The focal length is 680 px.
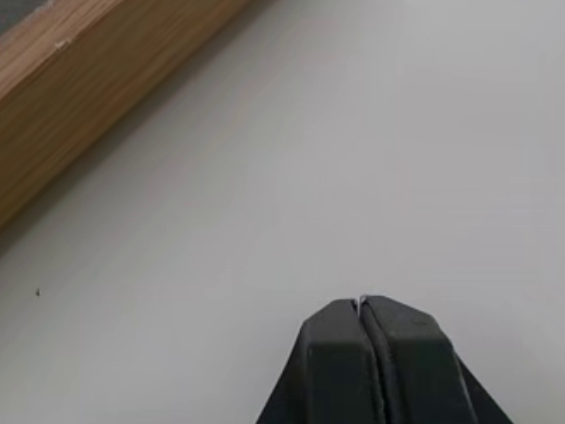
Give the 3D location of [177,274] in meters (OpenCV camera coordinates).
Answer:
(-0.017, 0.010, 0.111)

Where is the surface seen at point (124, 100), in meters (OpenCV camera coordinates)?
(-0.028, -0.020, 0.123)

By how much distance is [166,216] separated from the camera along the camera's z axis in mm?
118

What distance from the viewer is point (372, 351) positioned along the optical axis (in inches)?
2.89

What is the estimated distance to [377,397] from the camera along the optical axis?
0.067 metres

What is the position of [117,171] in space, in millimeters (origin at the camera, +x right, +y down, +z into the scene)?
(-30, -7, 123)

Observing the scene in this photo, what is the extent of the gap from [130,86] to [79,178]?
0.062ft

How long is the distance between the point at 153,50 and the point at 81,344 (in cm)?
5.4

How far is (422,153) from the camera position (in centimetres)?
13.0

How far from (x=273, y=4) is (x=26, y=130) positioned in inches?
2.58

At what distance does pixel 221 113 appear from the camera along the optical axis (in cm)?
13.2

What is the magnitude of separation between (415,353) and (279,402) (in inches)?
0.60

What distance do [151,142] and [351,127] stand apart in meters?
0.038

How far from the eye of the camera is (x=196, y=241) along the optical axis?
115mm

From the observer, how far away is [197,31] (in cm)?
13.2

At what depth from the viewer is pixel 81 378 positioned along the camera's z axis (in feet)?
0.331

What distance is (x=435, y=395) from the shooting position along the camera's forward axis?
6.6cm

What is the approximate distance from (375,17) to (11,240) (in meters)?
0.089
